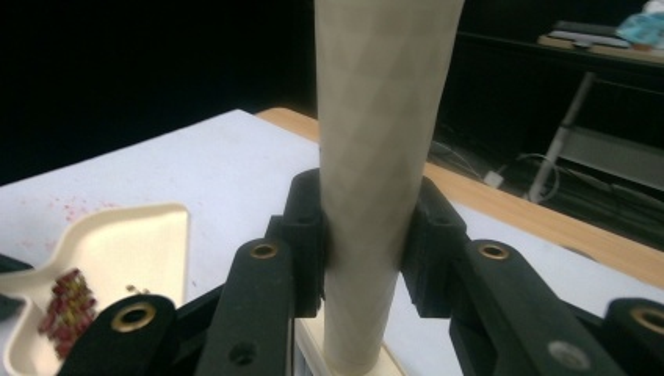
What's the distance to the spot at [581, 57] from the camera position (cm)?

The depth is 86.1cm.

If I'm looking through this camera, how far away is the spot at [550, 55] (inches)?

I'd say 35.2in.

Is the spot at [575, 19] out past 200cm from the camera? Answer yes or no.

no

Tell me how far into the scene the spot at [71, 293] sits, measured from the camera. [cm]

Roughly 27.3cm from the viewpoint.

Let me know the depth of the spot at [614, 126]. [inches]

The depth is 50.9in.

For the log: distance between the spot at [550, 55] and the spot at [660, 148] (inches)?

Roughly 29.5in.

